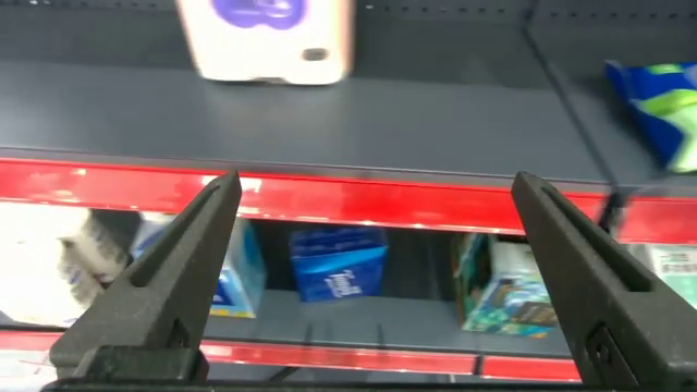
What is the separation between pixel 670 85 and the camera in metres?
0.313

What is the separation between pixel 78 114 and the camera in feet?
1.120

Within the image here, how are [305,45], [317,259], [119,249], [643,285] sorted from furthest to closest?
[119,249]
[317,259]
[305,45]
[643,285]

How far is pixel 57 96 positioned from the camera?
0.361 m

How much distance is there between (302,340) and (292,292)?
0.093 meters

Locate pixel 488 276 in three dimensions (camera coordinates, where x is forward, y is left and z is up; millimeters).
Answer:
(500, -196, -112)

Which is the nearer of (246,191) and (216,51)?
(246,191)

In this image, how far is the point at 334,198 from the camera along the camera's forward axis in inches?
11.64

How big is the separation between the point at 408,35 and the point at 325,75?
6.18 inches

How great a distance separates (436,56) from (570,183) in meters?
0.218

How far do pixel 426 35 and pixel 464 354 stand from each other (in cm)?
50.9

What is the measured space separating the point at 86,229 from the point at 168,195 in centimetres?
41.3

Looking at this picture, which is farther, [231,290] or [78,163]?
[231,290]

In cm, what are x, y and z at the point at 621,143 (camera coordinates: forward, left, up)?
(32.3, -24.8, 4.8)

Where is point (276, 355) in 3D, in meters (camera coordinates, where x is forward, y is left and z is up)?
(0.630, 0.127, -0.281)

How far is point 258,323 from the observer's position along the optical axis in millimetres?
635

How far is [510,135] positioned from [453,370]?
0.472 meters

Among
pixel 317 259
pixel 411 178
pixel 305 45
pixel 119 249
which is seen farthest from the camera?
pixel 119 249

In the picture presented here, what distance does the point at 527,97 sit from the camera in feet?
1.208

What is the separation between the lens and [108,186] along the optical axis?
0.991 feet

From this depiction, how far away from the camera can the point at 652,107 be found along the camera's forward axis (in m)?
0.312

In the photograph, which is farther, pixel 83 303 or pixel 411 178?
pixel 83 303

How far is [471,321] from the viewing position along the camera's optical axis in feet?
1.961
